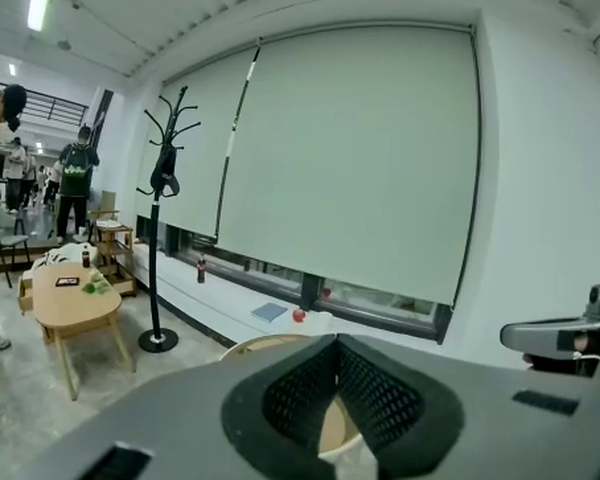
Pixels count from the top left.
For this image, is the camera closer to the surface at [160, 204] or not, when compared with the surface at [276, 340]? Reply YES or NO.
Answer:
NO.
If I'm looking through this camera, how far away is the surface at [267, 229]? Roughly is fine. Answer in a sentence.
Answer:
It's 1.4 meters away.
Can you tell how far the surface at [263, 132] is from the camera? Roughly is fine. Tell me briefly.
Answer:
Approximately 1.4 meters.
